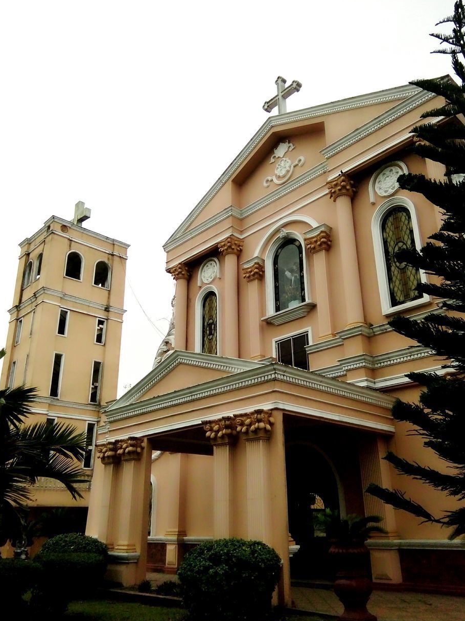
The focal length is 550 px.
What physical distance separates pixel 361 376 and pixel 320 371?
1364mm

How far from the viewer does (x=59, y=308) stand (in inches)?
1123

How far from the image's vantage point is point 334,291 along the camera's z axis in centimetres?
1544

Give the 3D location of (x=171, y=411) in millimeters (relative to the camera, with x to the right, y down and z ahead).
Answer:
(-1384, 2287, 12488)

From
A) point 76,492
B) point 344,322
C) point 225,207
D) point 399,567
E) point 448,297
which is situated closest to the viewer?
point 448,297

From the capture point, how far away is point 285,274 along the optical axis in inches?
674

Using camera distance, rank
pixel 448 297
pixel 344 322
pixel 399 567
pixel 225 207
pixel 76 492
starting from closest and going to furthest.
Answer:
pixel 448 297 < pixel 76 492 < pixel 399 567 < pixel 344 322 < pixel 225 207

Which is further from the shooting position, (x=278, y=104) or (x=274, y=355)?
(x=278, y=104)

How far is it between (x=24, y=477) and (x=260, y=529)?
4.06m

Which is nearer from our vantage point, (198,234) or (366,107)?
(366,107)

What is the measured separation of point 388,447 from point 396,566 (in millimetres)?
2472

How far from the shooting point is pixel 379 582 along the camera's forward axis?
11.6 metres

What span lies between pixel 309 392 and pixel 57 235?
2264 centimetres

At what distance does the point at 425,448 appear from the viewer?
479 inches

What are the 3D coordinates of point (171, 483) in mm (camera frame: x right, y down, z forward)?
(-1841, 5201, 16636)

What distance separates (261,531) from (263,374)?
276cm

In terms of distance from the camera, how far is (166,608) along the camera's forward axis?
1026cm

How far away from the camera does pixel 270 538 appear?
31.3ft

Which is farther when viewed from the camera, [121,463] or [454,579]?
[121,463]

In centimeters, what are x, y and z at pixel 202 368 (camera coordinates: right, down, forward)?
(-67, 131, 1243)

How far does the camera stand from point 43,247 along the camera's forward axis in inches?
1177

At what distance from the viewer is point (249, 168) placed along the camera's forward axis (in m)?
19.4

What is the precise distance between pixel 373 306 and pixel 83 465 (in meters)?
18.7
